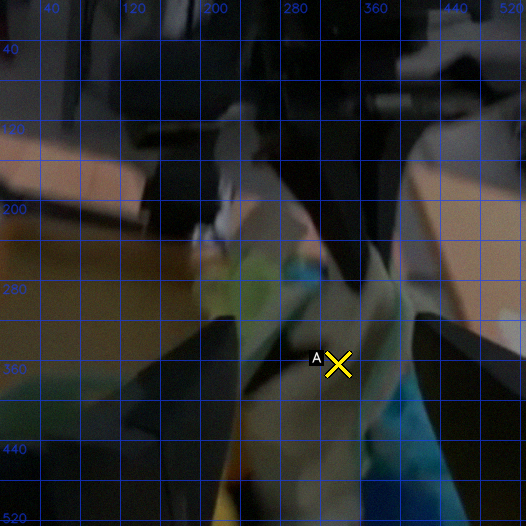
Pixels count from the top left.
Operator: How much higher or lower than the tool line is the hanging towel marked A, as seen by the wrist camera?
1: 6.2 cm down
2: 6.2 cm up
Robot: 1
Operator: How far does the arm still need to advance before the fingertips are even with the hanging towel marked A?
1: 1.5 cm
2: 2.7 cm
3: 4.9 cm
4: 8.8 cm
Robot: 4
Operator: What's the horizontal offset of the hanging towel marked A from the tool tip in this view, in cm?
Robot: 1.7 cm right
